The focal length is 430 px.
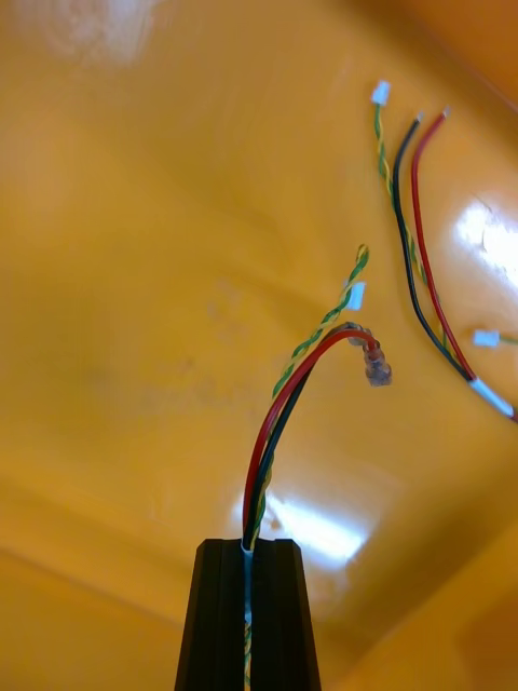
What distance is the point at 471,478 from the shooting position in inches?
7.38

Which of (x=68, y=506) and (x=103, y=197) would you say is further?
(x=68, y=506)

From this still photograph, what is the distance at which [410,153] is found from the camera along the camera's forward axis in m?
0.137

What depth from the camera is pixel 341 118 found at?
133 millimetres

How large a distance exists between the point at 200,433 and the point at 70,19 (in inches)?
5.74

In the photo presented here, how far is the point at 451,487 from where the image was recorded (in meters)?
0.189

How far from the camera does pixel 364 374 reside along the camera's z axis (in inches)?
6.59

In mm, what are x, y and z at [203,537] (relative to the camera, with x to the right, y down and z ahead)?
(-22, 90, 200)

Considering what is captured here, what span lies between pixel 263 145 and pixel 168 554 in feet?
0.602

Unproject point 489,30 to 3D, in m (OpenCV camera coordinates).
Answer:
(0.070, -0.092, 0.123)

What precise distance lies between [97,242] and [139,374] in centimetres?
5.2

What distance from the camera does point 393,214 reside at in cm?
14.4

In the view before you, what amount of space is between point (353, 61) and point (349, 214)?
45mm

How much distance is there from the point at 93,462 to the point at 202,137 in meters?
0.137

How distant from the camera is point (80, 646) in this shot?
0.200 metres

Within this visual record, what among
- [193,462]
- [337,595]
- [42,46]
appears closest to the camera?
[42,46]

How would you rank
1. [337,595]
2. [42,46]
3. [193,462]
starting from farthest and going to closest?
[337,595] → [193,462] → [42,46]

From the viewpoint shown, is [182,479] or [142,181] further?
[182,479]

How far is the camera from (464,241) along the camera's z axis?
0.148 metres

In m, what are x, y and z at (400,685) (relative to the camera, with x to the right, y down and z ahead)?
(0.075, 0.168, 0.208)

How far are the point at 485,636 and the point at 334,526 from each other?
7.9cm

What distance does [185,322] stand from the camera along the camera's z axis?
0.520 ft
